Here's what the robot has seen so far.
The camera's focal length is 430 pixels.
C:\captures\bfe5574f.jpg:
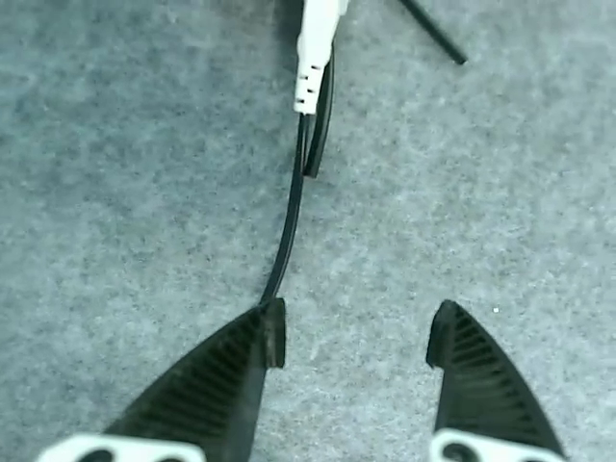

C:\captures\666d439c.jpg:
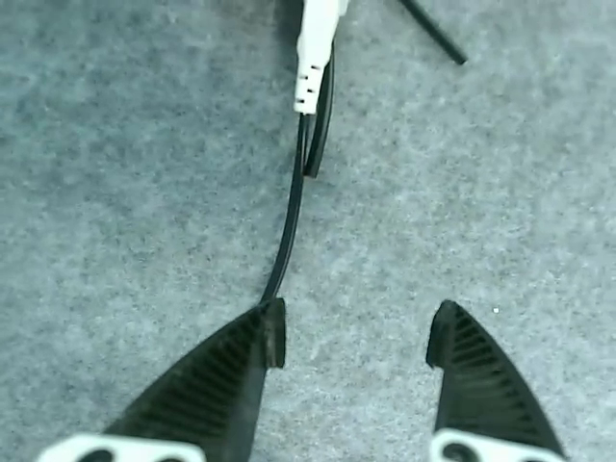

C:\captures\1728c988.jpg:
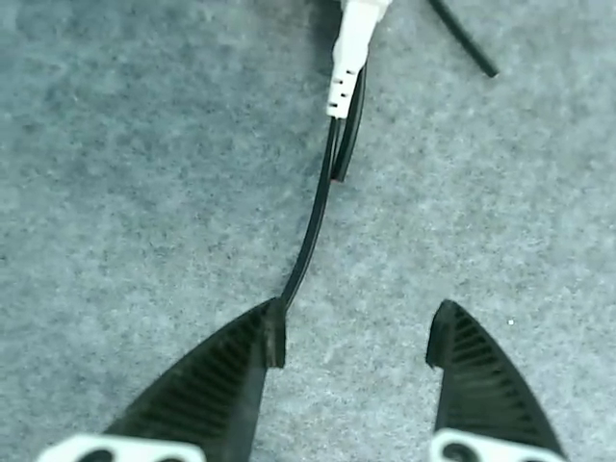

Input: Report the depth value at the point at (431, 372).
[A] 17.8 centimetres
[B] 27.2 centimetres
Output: A
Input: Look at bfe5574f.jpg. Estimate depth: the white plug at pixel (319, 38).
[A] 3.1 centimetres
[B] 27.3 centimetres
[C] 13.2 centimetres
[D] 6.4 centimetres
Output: C
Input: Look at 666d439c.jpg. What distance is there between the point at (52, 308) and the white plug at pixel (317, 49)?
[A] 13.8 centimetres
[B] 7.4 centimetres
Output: A
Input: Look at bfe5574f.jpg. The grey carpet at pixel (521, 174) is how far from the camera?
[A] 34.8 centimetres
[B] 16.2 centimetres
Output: B
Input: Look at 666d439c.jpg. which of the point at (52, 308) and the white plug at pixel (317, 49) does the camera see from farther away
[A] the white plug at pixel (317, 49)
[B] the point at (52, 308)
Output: B
